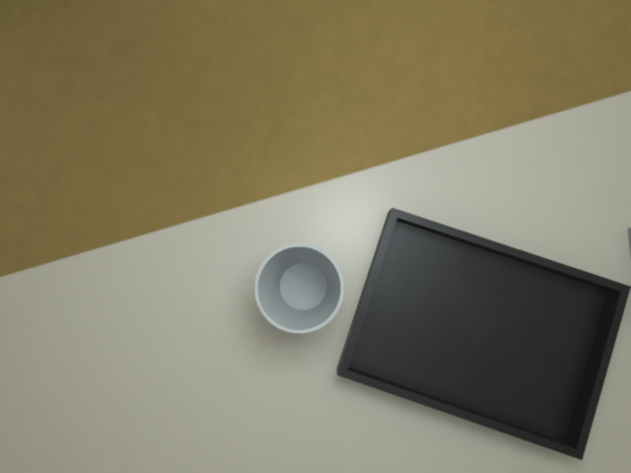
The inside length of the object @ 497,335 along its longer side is 24.6 centimeters.
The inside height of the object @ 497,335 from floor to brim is 2.4 centimeters.
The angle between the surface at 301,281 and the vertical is 90°.
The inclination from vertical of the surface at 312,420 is 90°.
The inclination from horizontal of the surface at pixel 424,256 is 0°.
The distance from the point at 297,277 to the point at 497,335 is 22.8 centimeters.
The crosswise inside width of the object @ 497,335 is 16.9 centimeters.
